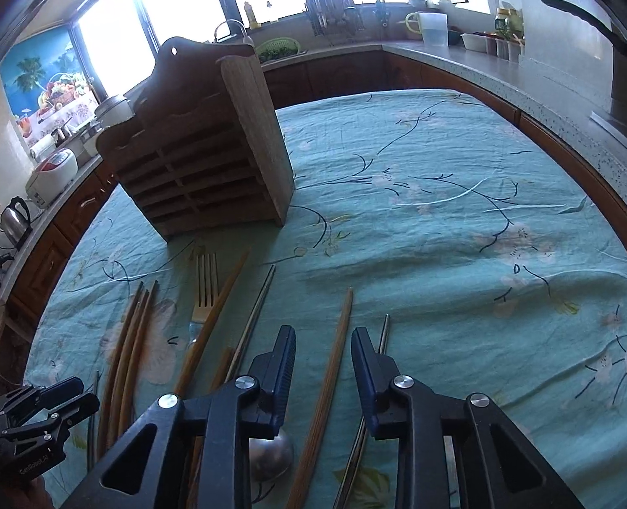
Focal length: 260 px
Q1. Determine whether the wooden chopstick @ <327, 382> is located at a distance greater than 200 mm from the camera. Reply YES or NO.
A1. NO

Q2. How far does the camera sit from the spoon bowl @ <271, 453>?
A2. 94 mm

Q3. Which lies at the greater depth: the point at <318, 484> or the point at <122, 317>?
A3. the point at <122, 317>

